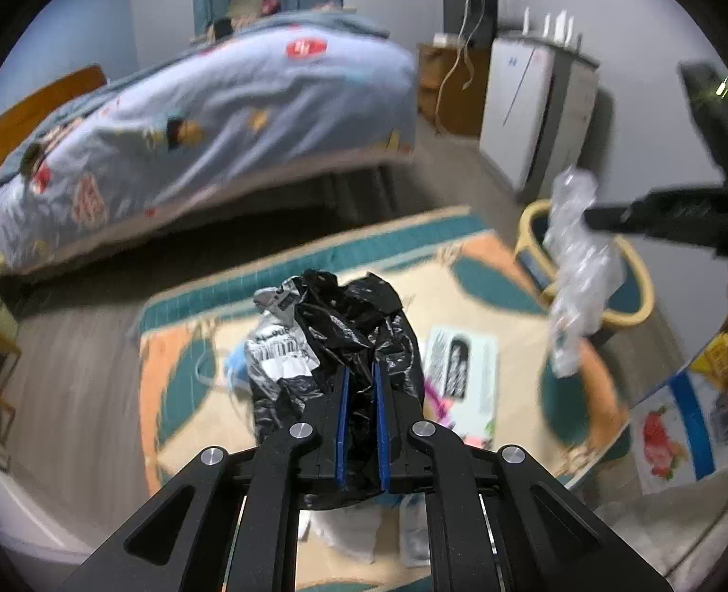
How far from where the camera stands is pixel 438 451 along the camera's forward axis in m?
0.066

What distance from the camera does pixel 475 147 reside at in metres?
1.212

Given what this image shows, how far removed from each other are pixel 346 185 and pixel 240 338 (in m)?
0.374

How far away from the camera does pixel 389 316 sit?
6.02 inches

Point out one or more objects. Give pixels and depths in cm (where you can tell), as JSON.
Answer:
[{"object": "bin", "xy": [637, 312]}, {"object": "patterned table", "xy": [482, 278], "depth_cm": 34.6}, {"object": "clear bag", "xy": [575, 264]}, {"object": "leaflet", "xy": [463, 368], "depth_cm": 25.1}, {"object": "crumpled black plastic bag", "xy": [363, 321], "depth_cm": 14.9}]

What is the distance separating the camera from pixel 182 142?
1.432 feet

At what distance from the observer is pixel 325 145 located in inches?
17.06

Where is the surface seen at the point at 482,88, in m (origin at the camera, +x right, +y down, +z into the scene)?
(0.563, -0.997, 1.044)

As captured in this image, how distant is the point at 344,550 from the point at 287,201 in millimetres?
593

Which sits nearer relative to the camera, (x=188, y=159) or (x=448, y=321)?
(x=448, y=321)

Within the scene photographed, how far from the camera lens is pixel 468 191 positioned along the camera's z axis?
0.929 metres

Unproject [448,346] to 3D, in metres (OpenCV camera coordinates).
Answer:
(0.080, 0.047, 0.266)

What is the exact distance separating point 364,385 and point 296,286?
0.066 m

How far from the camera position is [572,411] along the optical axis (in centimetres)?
22.8

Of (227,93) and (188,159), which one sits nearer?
(227,93)

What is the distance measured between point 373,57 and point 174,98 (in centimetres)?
39.9

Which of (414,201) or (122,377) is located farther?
(414,201)

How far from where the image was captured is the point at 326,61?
0.372 meters
